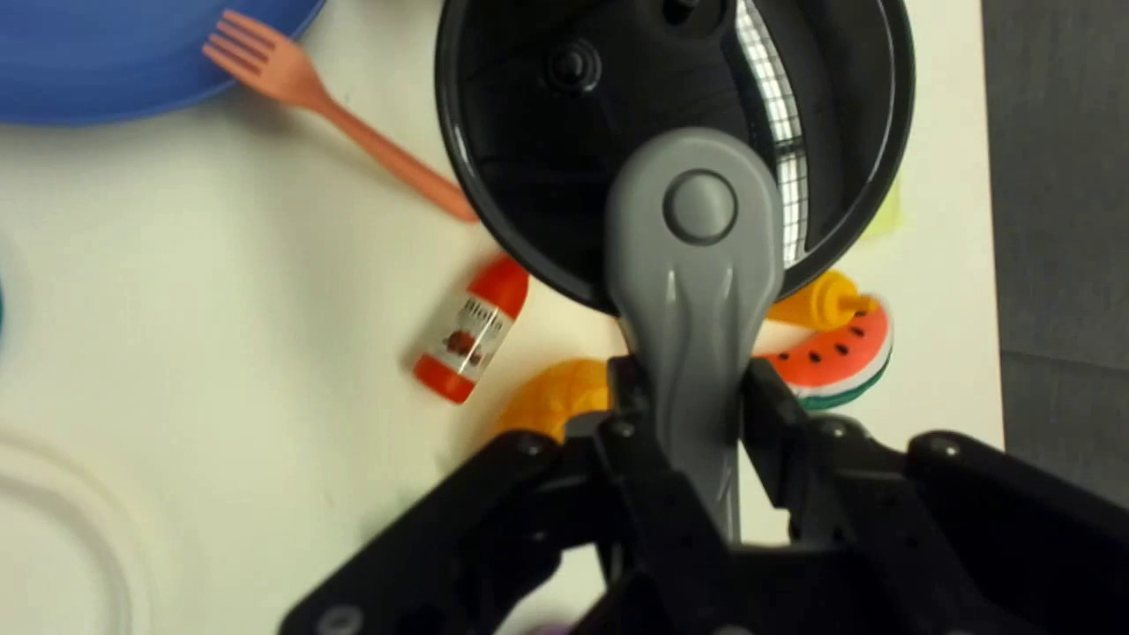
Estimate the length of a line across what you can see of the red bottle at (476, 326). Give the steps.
Physical size ~ 2.8 cm
Edges: (456, 314), (501, 342)
Apparent size = sqrt((501 - 456)**2 + (342 - 314)**2) = 53 px
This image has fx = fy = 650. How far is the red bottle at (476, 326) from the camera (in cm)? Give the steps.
Distance from the camera = focal length * physical size / apparent size = 650 * 2.8 / 53 = 34.3 cm
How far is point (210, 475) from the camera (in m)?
0.315
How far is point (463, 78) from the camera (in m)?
0.157
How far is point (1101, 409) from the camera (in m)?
1.067
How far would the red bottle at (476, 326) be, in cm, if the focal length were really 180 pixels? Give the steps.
Distance from the camera = focal length * physical size / apparent size = 180 * 2.8 / 53 = 9.5 cm
